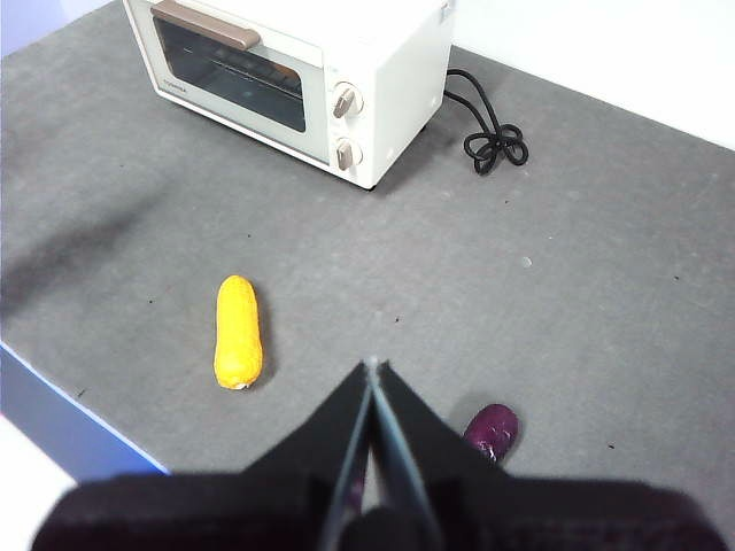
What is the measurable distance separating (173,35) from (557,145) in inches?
21.27

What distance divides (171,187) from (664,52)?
2.298 ft

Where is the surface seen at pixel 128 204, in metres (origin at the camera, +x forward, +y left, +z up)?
(0.656, 0.314, 0.087)

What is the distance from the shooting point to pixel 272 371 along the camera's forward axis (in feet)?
1.76

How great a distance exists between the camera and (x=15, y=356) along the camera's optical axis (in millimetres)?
532

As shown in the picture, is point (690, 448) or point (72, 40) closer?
point (690, 448)

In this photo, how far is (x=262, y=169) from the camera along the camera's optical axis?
704 millimetres

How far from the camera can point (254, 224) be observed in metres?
0.65

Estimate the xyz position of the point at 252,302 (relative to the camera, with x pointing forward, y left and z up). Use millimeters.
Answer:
(554, 133, -31)

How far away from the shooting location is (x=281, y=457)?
0.273 ft

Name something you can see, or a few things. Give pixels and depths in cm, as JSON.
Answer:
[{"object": "table", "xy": [573, 264], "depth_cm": 63.7}, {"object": "oven", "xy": [389, 69], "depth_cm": 54.2}, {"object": "corn cob", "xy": [237, 331], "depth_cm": 52.3}]

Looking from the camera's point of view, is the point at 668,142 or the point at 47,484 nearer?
the point at 47,484

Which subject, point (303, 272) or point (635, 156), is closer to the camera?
point (303, 272)

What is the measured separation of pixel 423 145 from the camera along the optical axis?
2.456 feet

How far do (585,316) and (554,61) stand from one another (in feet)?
1.48

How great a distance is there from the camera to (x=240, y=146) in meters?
0.73

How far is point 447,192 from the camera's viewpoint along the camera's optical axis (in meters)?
0.70

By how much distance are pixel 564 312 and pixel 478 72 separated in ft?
1.51
